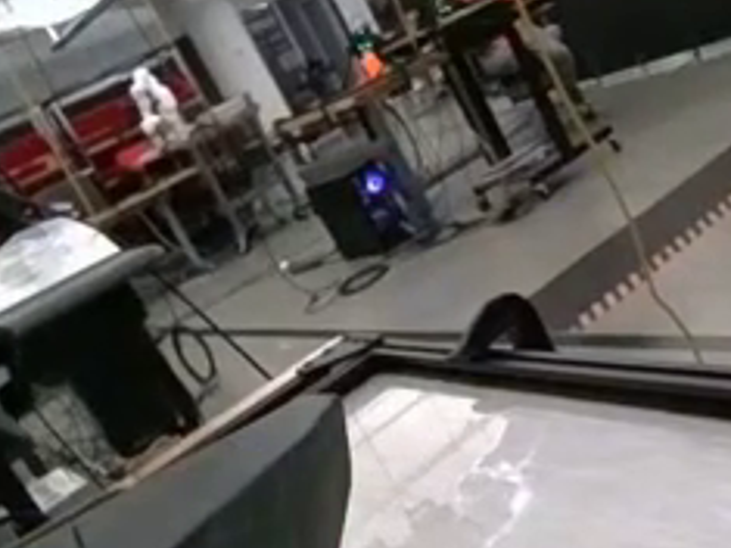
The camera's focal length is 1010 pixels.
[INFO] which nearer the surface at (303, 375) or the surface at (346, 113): the surface at (303, 375)
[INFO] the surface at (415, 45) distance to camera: 5.03 metres
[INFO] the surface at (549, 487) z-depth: 0.51 metres
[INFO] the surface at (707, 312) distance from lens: 2.81 metres
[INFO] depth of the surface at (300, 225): 5.52 metres
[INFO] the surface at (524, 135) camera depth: 5.47 metres
